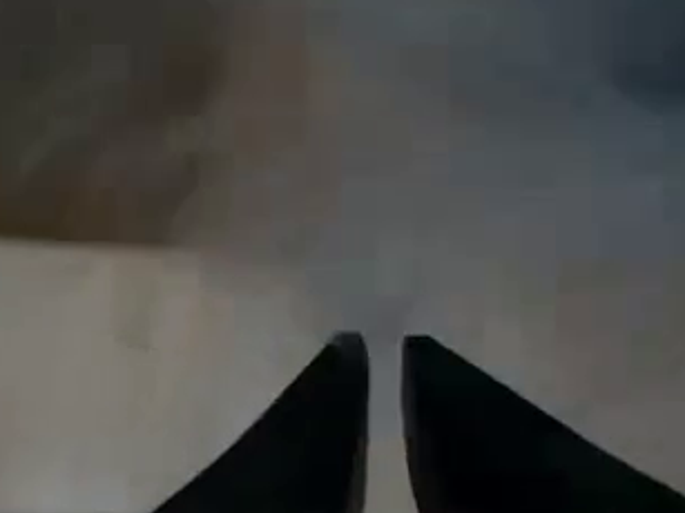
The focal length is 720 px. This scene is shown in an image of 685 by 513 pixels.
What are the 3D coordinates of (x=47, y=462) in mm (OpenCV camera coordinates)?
(-141, 99, 342)

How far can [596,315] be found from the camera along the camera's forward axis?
0.736 ft

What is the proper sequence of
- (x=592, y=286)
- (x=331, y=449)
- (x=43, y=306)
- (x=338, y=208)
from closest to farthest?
(x=331, y=449)
(x=592, y=286)
(x=338, y=208)
(x=43, y=306)

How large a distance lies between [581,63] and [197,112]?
15.4cm

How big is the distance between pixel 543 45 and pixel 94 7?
15.2 cm

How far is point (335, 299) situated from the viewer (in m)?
0.269

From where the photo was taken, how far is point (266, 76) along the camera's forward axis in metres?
0.290

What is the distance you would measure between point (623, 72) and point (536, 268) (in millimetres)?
66

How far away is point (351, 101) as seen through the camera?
0.885 ft

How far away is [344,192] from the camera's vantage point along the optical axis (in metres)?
0.270

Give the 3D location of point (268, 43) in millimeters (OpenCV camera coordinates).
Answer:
(-30, -86, 290)

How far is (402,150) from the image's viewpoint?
0.258 meters

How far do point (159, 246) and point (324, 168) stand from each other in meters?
0.083

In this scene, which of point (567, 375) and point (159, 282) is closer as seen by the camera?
point (567, 375)

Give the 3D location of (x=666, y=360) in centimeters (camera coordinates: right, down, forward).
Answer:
(9.4, 3.0, 21.5)

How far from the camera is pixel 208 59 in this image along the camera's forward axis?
0.979 ft

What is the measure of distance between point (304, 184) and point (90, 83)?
0.283 ft

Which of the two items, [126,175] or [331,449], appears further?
[126,175]

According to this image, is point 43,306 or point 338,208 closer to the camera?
point 338,208

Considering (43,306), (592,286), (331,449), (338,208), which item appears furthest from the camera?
(43,306)

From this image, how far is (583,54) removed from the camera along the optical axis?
0.229m

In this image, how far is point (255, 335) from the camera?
286 millimetres
